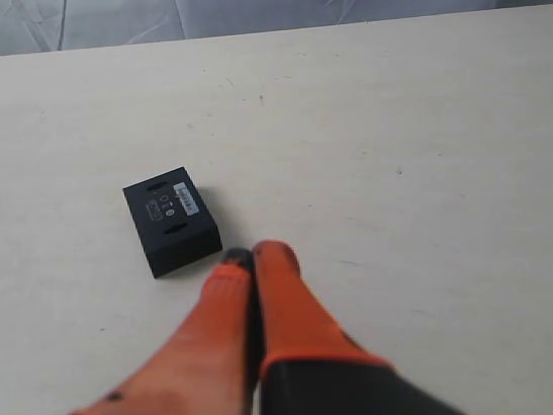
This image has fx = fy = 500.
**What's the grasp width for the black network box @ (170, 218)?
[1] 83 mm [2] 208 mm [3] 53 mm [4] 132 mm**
[3] 53 mm

